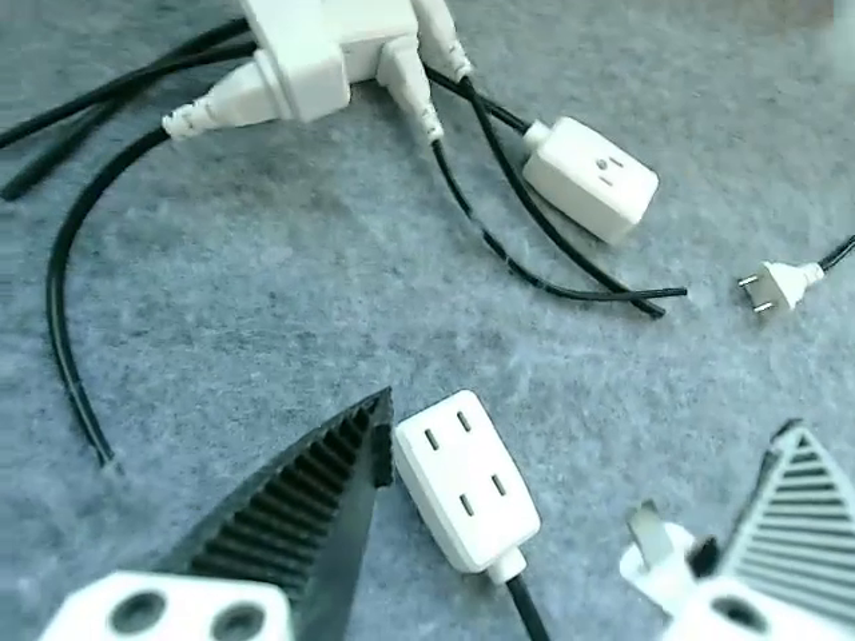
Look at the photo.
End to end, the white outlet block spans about 5.6 cm.
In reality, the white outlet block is 3.2 cm wide.
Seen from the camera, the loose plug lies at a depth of 25.4 cm.
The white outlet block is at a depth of 18.3 cm.
